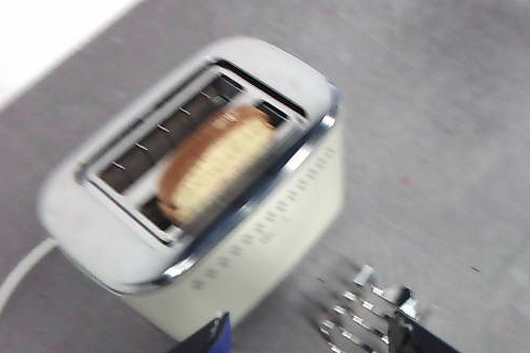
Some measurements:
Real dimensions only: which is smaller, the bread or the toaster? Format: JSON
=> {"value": "bread"}
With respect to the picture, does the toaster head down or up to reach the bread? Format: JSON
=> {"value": "up"}
